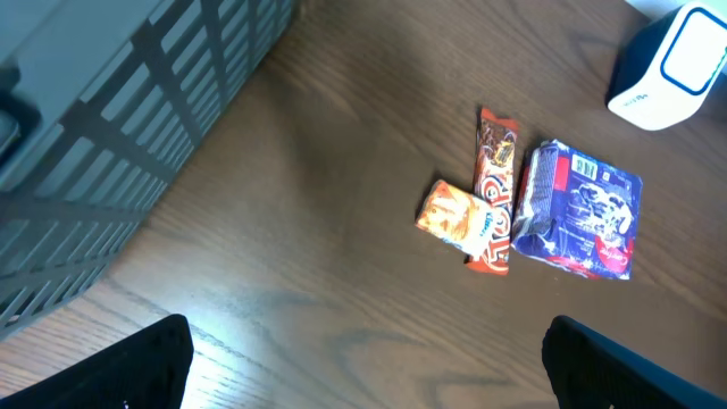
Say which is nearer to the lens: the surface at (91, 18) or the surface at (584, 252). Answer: The surface at (91, 18) sits closer.
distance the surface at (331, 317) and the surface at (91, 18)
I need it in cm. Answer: Approximately 30.1 cm.
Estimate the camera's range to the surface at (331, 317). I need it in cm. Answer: That's 36.2 cm.
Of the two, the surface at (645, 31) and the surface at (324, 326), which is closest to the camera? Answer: The surface at (324, 326), it seems.
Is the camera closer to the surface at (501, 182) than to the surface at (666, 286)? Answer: Yes
